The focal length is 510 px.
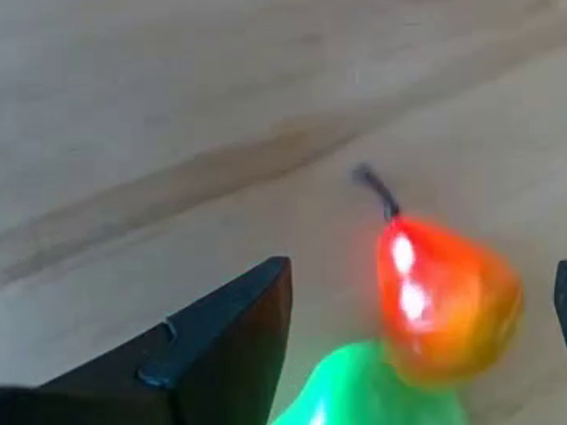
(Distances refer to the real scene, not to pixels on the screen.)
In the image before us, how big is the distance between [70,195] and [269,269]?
45 millimetres

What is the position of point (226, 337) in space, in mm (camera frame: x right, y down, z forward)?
(-8, 17, 75)

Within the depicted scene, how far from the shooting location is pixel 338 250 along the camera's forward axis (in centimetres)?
11.9

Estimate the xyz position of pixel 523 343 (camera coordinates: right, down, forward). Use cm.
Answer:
(6.3, 3.5, 12.7)

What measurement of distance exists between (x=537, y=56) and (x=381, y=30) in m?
0.040

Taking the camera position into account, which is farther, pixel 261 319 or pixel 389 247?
pixel 389 247

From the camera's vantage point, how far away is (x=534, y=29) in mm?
114

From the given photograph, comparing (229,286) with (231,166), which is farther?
(231,166)

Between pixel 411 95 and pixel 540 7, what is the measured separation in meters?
0.040

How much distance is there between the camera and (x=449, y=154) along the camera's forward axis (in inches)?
4.62

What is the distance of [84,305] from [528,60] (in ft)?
0.377

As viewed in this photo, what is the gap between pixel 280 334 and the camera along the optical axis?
0.322 ft

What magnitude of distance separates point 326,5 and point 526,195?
2.62 inches

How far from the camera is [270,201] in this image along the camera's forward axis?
11.6cm

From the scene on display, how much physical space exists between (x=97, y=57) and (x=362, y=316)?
0.262ft

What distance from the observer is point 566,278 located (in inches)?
3.59

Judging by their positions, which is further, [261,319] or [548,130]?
[548,130]

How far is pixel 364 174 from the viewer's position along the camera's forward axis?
0.117 metres

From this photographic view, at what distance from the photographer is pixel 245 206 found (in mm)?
116

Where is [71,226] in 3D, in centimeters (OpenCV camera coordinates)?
(-4.3, 0.3, 11.4)

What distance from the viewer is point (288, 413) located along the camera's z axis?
119mm
